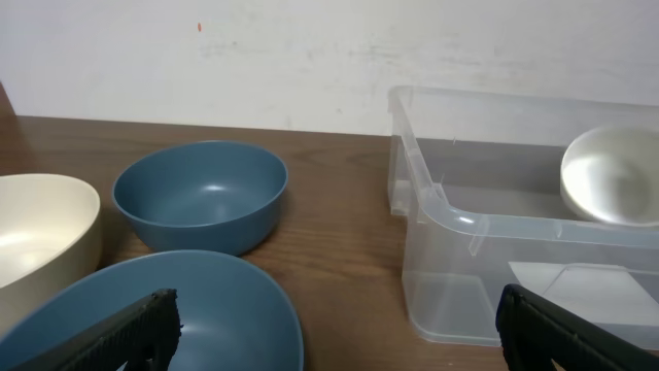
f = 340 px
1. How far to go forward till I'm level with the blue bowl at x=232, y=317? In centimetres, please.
about 11.5cm
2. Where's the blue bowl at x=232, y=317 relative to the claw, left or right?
left
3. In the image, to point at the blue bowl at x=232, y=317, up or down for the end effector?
down
